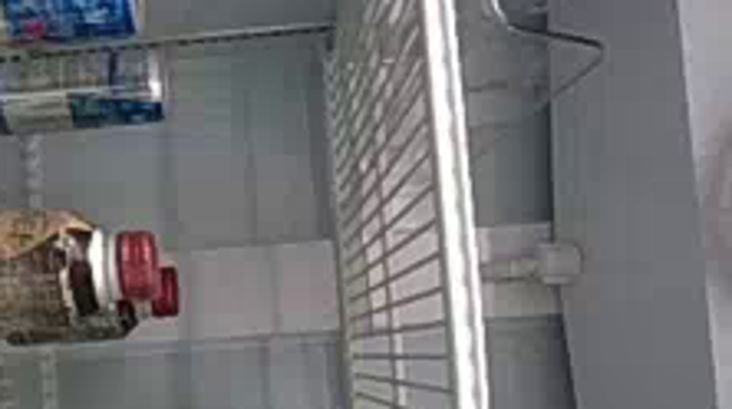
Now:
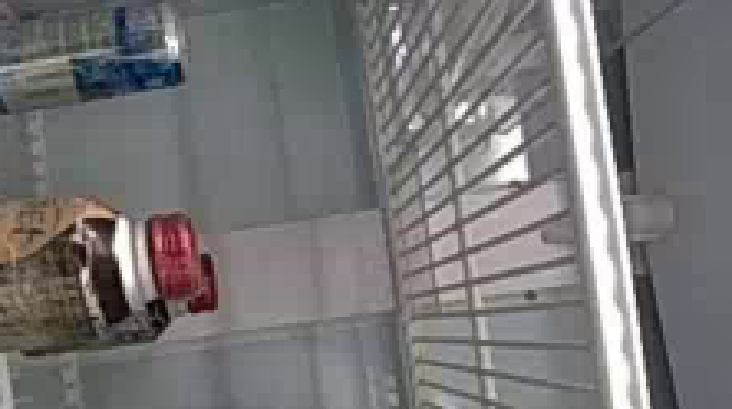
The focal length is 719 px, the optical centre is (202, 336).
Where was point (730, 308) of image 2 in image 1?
[618, 345]
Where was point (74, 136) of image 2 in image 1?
[68, 157]
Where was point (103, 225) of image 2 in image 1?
[82, 236]
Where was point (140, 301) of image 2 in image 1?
[107, 300]
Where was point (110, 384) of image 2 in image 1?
[85, 379]
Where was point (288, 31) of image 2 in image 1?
[263, 79]
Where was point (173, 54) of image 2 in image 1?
[155, 95]
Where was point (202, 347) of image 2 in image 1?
[169, 352]
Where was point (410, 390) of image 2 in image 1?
[349, 402]
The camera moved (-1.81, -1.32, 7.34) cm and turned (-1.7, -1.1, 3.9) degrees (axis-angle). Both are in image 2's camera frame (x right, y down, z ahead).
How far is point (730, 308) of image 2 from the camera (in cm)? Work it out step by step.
Same point in image 1: (618, 345)
Lens distortion: small
With the camera's turn undone = (618, 345) rotated by (1.7, 1.1, -3.9) degrees = (636, 295)
Shift in x = 636 - 730 = -94 px
Pixels from centre = 636 - 202 = 434 px
Depth = (focal length * move right - pixels from centre * move ahead) / shift = (719 * (-1.81) - 434 * 7.34) / (-94) = (-1301.39 - 3185.56) / (-94) = -4486.95 / (-94) = 47.7 cm
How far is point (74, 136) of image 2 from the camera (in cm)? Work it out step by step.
Same point in image 1: (68, 157)
Lens distortion: small
With the camera's turn undone = (68, 157) rotated by (1.7, 1.1, -3.9) degrees = (69, 144)
Shift in y = 144 - 136 = 8 px, too small to triangulate
Depth by eye: about 60.9 cm
